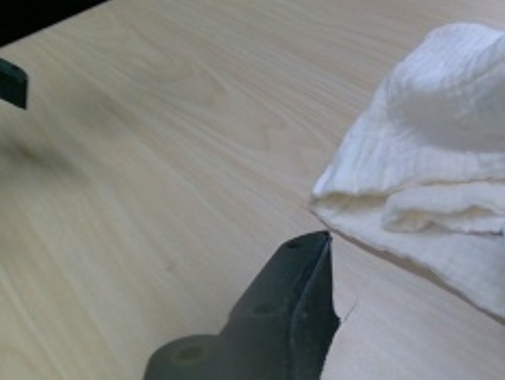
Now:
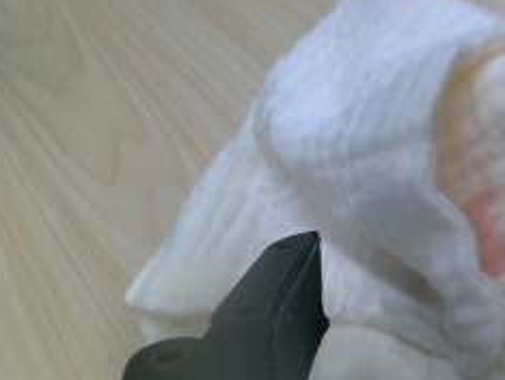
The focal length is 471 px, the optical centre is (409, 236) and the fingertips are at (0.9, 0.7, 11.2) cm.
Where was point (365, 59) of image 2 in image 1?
[457, 55]
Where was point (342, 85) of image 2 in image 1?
[447, 65]
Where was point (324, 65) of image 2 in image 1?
[431, 61]
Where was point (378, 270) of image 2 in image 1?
[476, 149]
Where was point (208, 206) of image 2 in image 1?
[358, 142]
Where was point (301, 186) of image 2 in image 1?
[425, 118]
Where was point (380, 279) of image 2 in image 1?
[478, 153]
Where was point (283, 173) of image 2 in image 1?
[408, 118]
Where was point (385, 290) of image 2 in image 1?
[481, 157]
